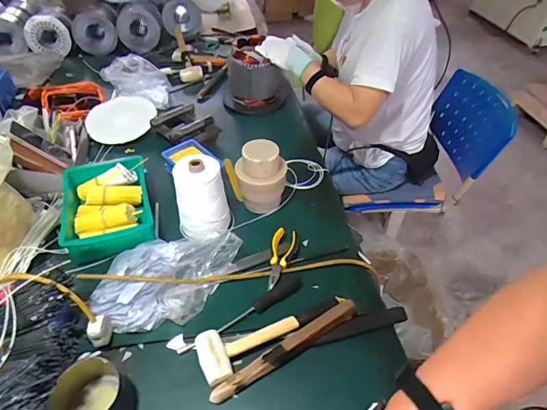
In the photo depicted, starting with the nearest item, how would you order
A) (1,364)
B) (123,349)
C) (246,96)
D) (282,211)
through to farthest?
(1,364)
(123,349)
(282,211)
(246,96)

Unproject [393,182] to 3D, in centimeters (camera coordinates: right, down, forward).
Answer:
(43.3, -8.3, 139.3)

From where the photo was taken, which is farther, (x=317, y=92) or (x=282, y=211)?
(x=317, y=92)

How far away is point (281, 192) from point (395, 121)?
54.8 centimetres

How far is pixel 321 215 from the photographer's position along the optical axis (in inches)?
34.86

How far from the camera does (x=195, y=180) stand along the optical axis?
77.7 cm

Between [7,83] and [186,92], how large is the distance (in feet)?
1.878

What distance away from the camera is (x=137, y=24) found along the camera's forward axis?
160.5 centimetres

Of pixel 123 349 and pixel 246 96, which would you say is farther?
pixel 246 96

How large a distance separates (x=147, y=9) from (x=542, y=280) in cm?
178.3

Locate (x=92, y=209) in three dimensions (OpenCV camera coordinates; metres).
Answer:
(-0.403, 0.010, 0.859)

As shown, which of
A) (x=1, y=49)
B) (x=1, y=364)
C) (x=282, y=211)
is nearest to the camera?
(x=1, y=364)

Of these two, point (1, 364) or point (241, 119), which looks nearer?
point (1, 364)

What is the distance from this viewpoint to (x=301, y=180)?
1.007 metres

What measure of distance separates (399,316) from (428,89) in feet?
2.786

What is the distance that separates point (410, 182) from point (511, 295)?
108.0 centimetres

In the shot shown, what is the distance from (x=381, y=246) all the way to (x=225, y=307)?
708mm

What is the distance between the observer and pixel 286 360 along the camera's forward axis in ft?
2.080

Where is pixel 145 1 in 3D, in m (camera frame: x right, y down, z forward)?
(-0.552, -0.881, 1.663)

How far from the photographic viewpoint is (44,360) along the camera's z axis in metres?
0.528

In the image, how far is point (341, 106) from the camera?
42.43 inches

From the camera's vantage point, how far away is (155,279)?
2.344 feet

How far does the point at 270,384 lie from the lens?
2.010 ft
